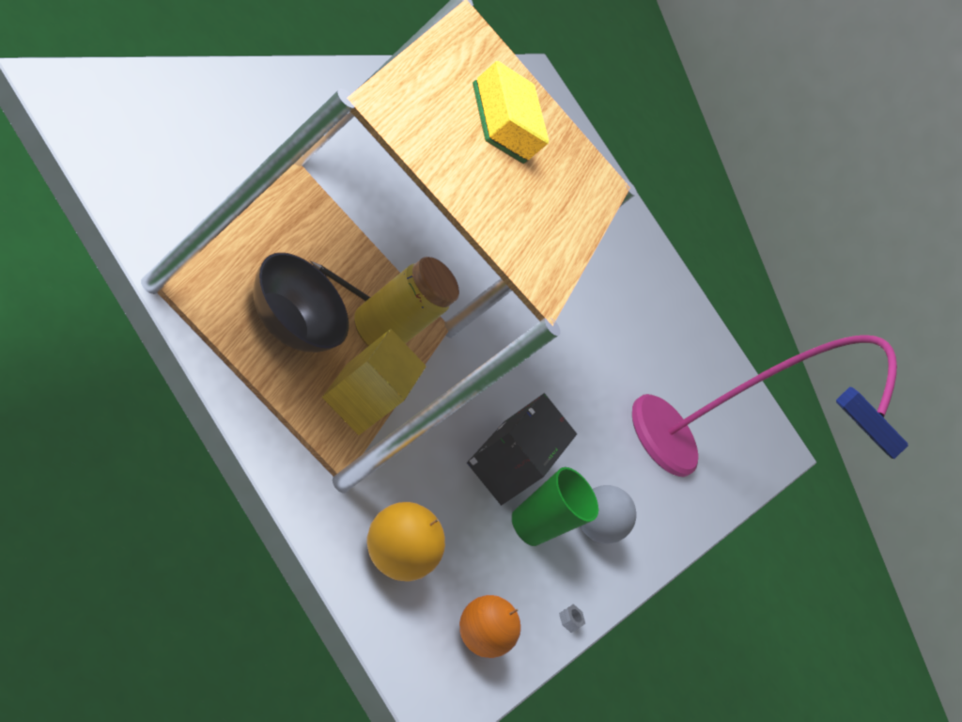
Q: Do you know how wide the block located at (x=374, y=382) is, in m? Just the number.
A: 0.07
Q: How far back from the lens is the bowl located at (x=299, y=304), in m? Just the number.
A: 1.57
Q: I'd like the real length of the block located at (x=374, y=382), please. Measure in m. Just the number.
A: 0.10
